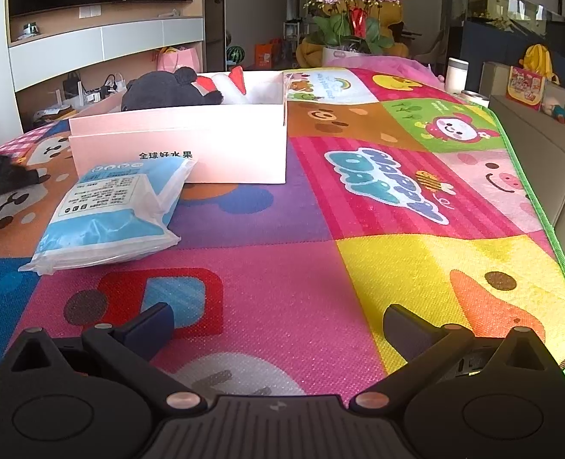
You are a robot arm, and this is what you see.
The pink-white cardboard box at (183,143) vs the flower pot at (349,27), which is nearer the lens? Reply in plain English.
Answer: When the pink-white cardboard box at (183,143) and the flower pot at (349,27) are compared by distance to the camera, the closer is the pink-white cardboard box.
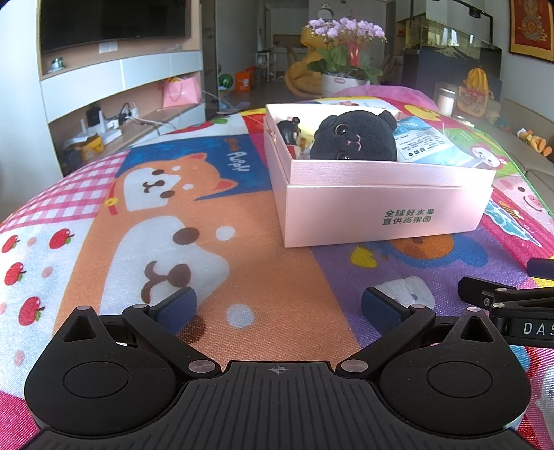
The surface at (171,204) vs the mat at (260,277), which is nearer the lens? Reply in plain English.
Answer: When the surface at (171,204) and the mat at (260,277) are compared by distance to the camera, the closer is the mat at (260,277).
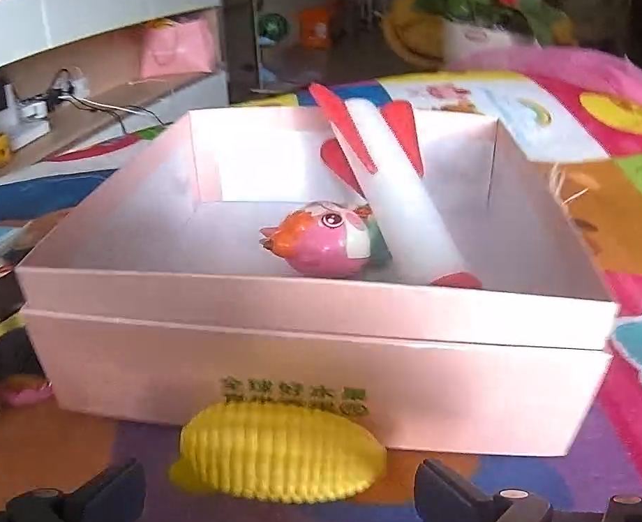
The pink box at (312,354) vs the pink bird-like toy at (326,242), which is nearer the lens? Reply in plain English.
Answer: When the pink box at (312,354) and the pink bird-like toy at (326,242) are compared by distance to the camera, the closer is the pink box.
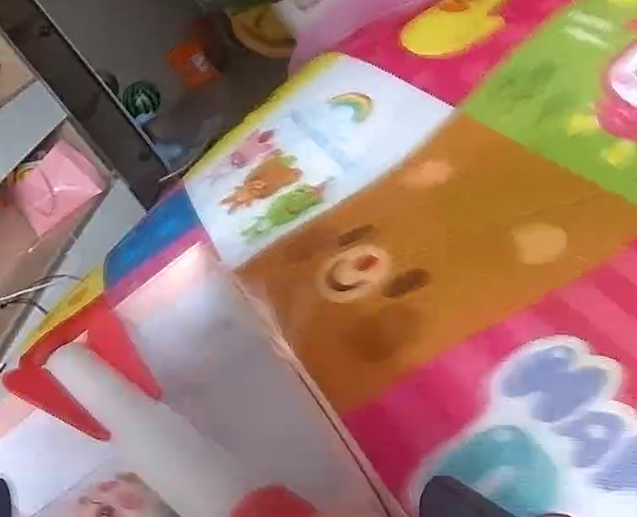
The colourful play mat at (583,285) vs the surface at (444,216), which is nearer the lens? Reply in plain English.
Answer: When the colourful play mat at (583,285) and the surface at (444,216) are compared by distance to the camera, the closer is the colourful play mat at (583,285).
